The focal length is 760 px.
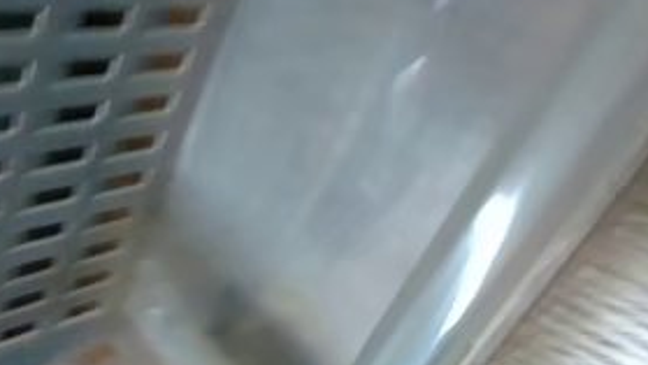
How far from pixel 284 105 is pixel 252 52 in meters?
0.017

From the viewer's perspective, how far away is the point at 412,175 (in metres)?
0.173

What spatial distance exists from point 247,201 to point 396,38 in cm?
6.8

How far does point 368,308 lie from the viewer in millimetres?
192

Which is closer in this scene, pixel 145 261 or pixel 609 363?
pixel 609 363

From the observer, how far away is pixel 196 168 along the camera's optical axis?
8.75 inches

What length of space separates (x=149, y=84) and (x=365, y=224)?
6.5cm

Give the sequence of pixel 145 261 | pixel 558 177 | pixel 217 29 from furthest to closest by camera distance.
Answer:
pixel 145 261 → pixel 217 29 → pixel 558 177

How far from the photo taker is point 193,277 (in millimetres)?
235

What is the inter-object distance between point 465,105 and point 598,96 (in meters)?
0.031

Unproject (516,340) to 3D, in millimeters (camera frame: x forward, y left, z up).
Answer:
(166, -43, -35)

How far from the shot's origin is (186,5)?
0.620 ft

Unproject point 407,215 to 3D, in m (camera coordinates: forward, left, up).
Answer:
(0.177, -0.020, -0.008)

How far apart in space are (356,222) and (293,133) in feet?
0.091

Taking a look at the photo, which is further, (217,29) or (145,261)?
(145,261)

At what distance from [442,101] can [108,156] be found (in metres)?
0.091

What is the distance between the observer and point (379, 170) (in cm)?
17.9

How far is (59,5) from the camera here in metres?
0.170

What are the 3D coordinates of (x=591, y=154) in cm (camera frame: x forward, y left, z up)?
(14.1, -5.2, 0.5)

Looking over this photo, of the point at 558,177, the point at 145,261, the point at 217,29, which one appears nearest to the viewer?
the point at 558,177

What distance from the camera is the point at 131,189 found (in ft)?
0.715

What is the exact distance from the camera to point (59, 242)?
21.3cm
